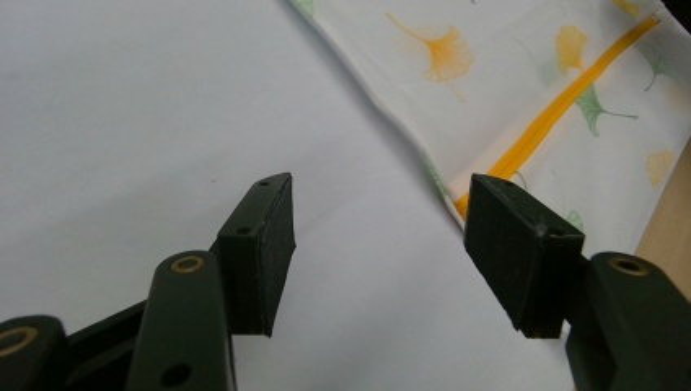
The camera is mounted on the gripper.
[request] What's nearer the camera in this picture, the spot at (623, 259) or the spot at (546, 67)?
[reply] The spot at (623, 259)
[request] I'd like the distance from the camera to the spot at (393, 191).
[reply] About 17.4 centimeters
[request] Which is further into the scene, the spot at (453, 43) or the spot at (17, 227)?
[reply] The spot at (453, 43)
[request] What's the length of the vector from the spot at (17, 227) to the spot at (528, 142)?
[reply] About 25.3 centimeters
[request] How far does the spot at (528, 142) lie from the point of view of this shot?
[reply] About 22.2 centimeters
